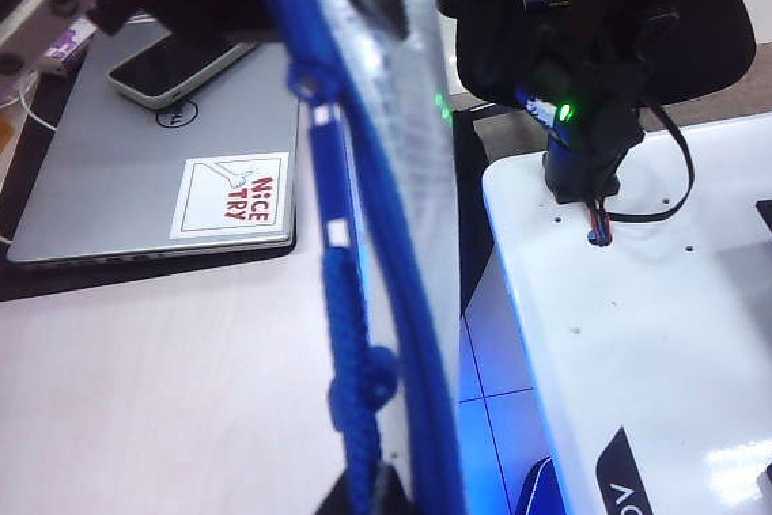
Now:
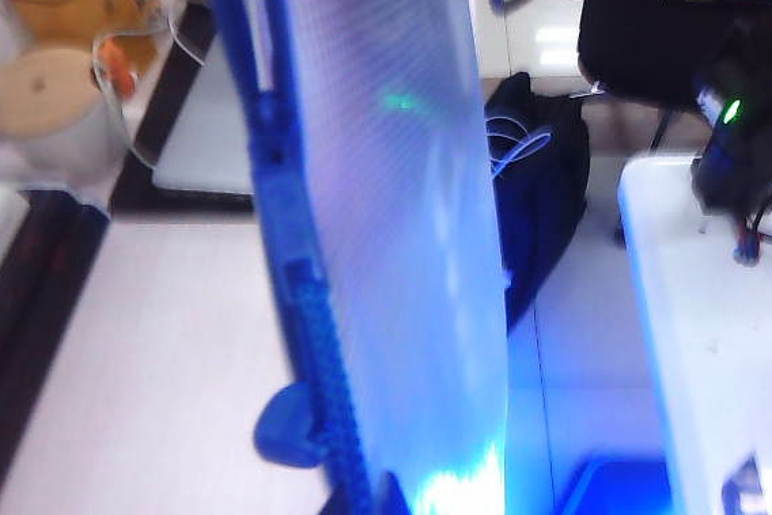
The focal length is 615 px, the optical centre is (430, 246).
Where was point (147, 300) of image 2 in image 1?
[12, 380]
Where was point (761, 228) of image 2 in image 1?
[610, 208]
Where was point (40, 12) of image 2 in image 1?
out of view
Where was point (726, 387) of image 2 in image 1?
[593, 366]
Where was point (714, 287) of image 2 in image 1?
[575, 272]
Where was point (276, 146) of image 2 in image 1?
moved
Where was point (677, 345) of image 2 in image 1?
[545, 333]
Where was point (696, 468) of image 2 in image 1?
[571, 448]
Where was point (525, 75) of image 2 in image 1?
hidden
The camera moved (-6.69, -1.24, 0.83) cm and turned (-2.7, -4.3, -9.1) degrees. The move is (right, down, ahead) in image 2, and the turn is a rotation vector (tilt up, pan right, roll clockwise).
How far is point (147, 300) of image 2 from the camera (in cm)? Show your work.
Same point in image 1: (12, 380)
Lens distortion: small
With the camera's turn undone = (12, 380) rotated by (2.7, 4.3, 9.1) degrees = (66, 284)
Shift in x = 66 - 147 = -81 px
Pixels from centre = 66 - 430 = -364 px
Depth = (focal length * move right - pixels from centre * move ahead) / shift = (615 * (-6.69) - (-364) * 0.83) / (-81) = (-4114.35 - (-302.12)) / (-81) = -3812.23 / (-81) = 47.1 cm
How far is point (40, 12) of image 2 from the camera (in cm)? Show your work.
Same point in image 1: out of view, so can't triangulate
Depth: about 51.8 cm
